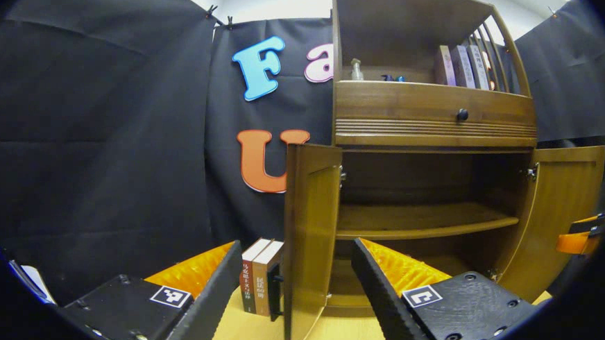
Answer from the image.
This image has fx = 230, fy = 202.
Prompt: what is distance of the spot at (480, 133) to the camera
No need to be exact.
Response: 36 centimetres.

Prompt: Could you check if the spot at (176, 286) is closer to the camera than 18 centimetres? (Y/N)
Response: Y.

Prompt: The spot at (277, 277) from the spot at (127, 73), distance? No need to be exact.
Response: 84 centimetres.

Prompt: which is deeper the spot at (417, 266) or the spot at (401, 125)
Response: The spot at (401, 125).

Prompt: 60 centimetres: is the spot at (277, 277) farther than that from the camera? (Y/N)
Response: N.

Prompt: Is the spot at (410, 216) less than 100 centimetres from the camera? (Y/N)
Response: Y.

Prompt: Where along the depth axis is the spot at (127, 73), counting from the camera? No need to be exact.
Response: 50 centimetres.

